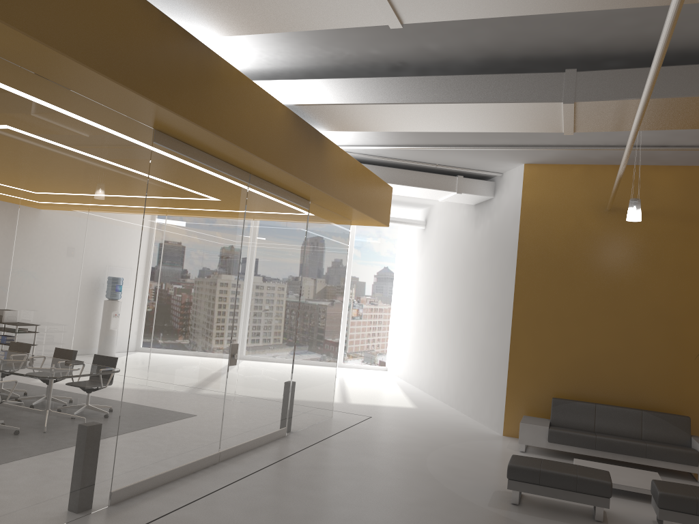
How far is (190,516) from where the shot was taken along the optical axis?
16.7 feet

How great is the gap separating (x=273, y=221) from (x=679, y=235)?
20.4 ft

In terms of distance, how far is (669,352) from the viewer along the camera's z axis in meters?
9.13

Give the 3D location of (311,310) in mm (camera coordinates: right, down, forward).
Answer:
(-556, 716, 8884)

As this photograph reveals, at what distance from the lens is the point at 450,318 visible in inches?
506

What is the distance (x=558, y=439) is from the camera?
8.54m

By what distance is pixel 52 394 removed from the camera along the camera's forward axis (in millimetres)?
4493

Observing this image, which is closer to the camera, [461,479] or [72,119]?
[72,119]

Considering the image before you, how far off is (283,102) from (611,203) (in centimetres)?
525

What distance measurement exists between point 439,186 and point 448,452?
487 centimetres

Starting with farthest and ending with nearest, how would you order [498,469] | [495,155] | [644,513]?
[495,155] > [498,469] > [644,513]

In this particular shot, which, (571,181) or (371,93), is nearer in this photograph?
(371,93)

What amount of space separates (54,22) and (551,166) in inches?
320

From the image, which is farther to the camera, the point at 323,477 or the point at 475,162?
the point at 475,162

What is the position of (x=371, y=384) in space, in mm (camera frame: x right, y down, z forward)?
(515, 2935, 14502)

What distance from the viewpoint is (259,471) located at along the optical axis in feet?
21.6

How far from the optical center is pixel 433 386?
1347cm

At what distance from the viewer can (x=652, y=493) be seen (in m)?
6.16

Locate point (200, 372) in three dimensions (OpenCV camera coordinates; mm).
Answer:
(-1556, 1157, 6314)

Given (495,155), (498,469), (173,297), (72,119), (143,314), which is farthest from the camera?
(495,155)

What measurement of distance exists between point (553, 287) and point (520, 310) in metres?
0.65

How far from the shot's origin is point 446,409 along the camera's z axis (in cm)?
1197

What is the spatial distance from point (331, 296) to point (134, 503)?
4.85 m
